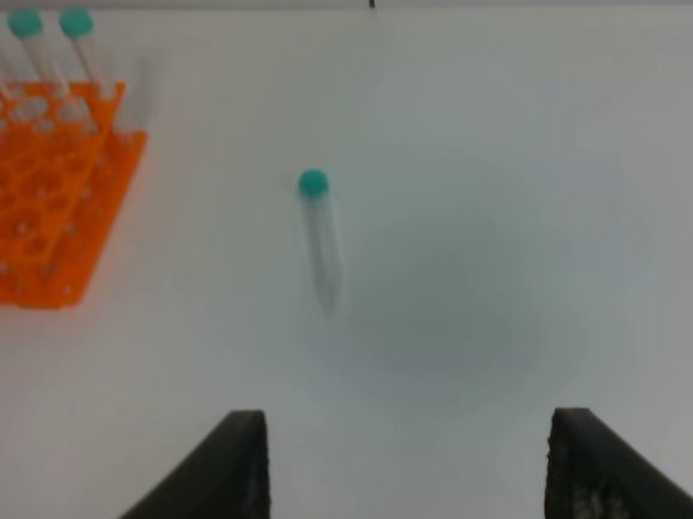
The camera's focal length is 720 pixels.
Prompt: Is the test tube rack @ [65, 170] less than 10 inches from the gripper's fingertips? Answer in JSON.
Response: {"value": false}

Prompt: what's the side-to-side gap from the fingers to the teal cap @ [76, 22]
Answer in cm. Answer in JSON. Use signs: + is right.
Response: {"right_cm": -19}

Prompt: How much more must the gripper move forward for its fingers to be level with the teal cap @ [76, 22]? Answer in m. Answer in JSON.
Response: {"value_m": 0.37}

